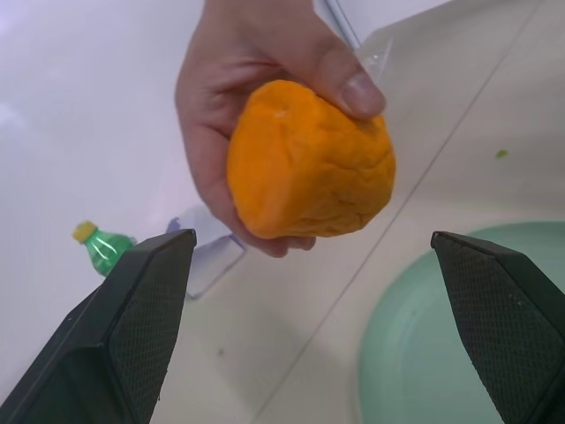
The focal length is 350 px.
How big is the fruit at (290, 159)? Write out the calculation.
Physical span ≈ 6.8 cm
Endpoints: (227, 159), (395, 159)
Span in pixels = 395 - 227 = 168 px
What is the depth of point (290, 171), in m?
0.116
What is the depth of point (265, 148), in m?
0.126
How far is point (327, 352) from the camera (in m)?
0.283
